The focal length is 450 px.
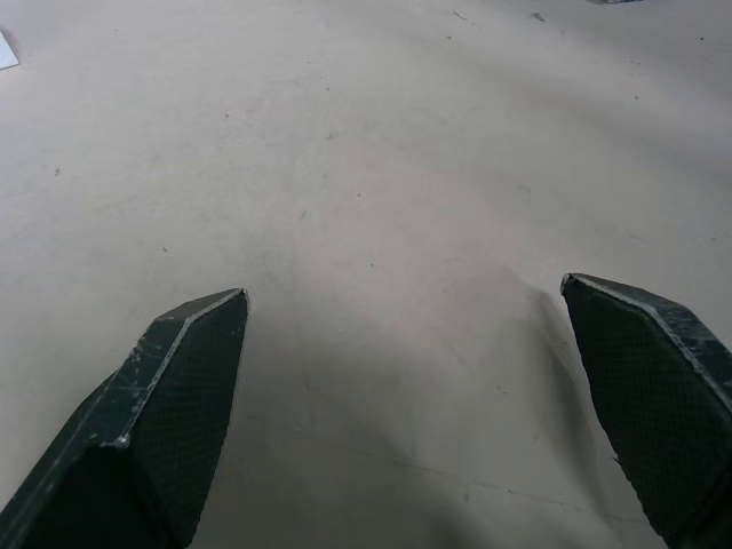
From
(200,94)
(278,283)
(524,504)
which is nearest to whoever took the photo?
(524,504)

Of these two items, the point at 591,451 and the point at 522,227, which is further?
the point at 522,227

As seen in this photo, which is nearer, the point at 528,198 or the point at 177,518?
the point at 177,518

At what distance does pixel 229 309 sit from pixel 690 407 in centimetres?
7.6

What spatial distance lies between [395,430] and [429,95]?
0.379ft

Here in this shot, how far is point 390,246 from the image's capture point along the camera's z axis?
12.1 centimetres

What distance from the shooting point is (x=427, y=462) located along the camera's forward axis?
90 millimetres

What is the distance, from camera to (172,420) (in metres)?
0.065

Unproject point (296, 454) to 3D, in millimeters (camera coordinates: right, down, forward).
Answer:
(-14, 36, 90)

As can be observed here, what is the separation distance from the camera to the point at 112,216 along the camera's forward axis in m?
0.123

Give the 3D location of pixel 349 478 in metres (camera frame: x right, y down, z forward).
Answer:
(-0.003, 0.040, 0.088)

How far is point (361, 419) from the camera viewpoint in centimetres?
9.4

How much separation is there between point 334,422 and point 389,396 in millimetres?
13

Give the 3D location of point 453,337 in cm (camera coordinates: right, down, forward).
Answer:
(2.0, 1.5, 10.6)

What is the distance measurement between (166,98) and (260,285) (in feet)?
0.271

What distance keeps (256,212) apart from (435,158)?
58 millimetres

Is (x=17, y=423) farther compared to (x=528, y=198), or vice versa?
(x=528, y=198)

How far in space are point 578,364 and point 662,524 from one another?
0.039 m

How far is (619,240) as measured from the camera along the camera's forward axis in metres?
0.122

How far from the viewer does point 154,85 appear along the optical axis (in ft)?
0.503

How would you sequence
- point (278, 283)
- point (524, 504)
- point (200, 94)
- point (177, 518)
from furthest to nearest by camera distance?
point (200, 94) → point (278, 283) → point (524, 504) → point (177, 518)

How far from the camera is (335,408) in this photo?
0.095 m

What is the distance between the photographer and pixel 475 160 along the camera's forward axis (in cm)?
14.1
